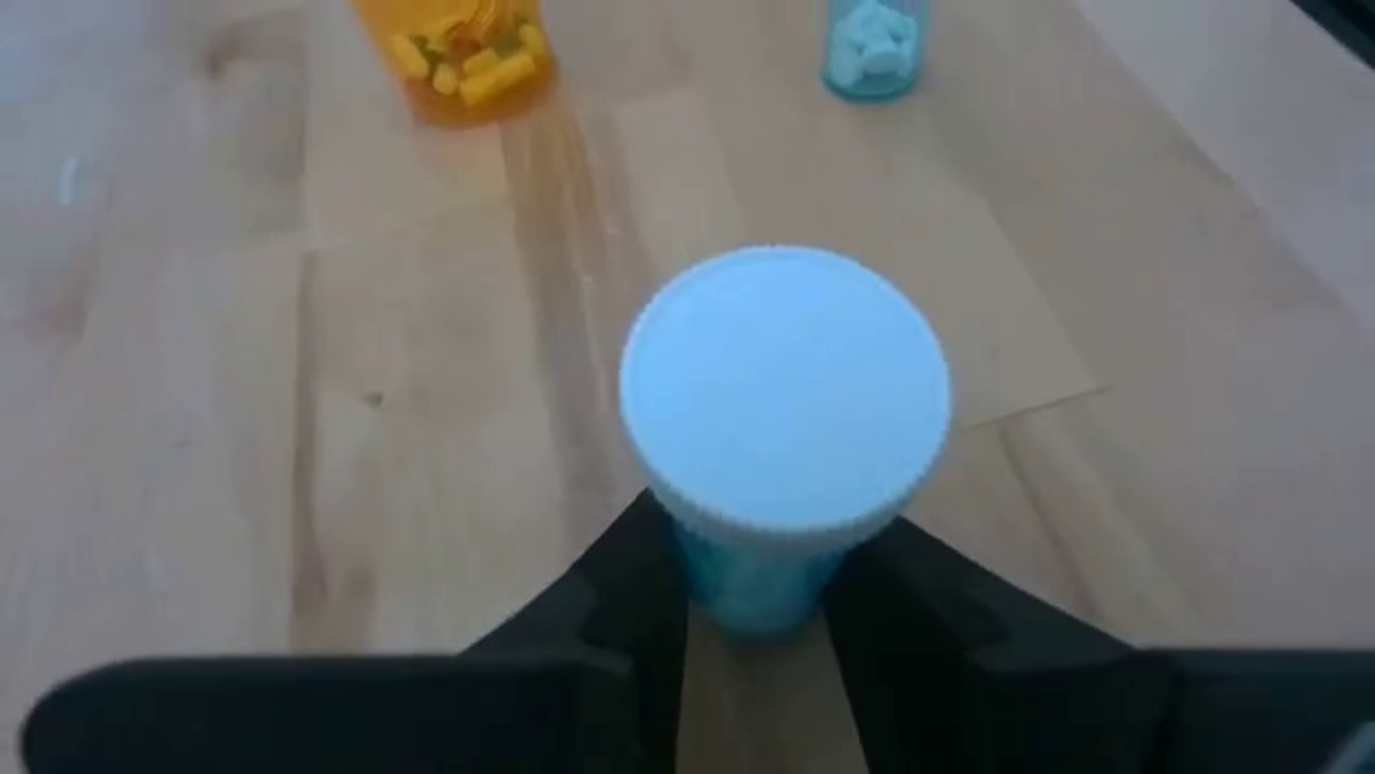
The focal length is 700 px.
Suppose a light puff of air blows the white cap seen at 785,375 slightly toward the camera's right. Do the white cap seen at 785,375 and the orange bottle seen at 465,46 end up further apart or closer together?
further apart

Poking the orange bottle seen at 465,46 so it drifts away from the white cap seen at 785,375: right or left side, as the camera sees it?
right

